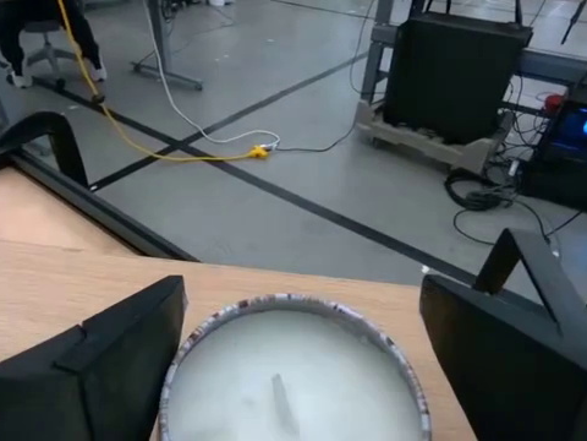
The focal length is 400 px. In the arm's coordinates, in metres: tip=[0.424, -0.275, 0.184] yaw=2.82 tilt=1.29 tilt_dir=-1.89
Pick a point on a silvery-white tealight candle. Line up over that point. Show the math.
Silvery-white tealight candle: at (291, 366)
Where the gripper would land: (300, 290)
Gap right in the picture ≈ -0.004 m
Gap up in the picture ≈ -0.020 m
Picture right, in the arm's axes = (cos(yaw), sin(yaw)) = (cos(2.82), sin(2.82)) = (-0.949, 0.316)
Picture up, in the arm's axes = (-sin(yaw), cos(yaw)) = (-0.316, -0.949)
Move = gap right × picture right + gap up × picture up = -0.004 × (-0.949, 0.316) + (-0.020) × (-0.316, -0.949) = (0.010, 0.018) m
New position = tip + move = (0.424, -0.275) + (0.010, 0.018) = (0.434, -0.257) m
Length of the move = √(0.010² + 0.018²) = 0.021 m
Lined up already (within 0.02 m)? 0.021 ≥ 0.02, so no
